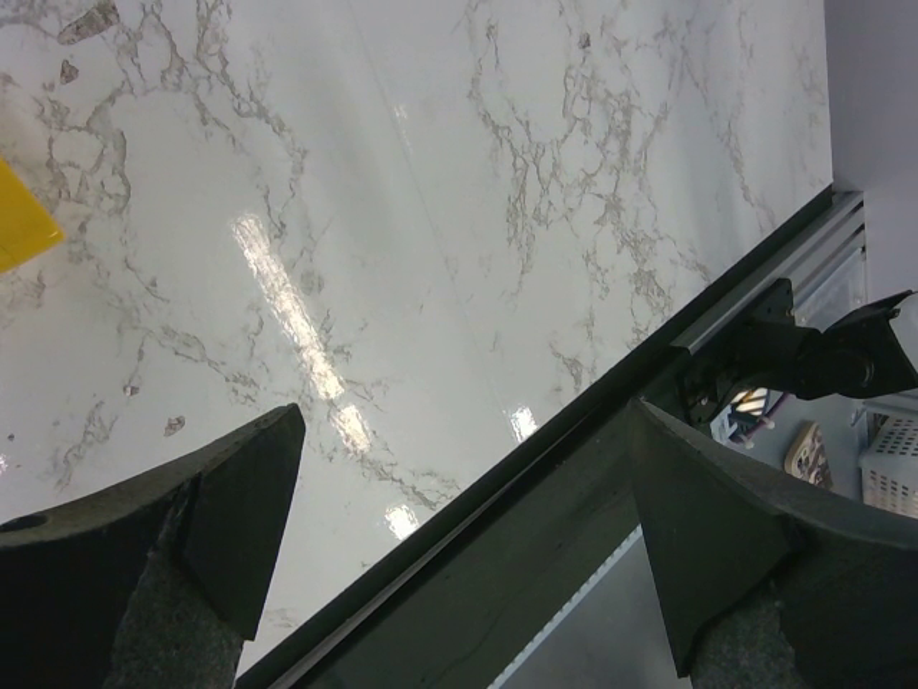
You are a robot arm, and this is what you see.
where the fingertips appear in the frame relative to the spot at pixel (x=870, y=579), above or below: above
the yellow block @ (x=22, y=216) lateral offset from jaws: 13 cm left
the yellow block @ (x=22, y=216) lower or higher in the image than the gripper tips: higher
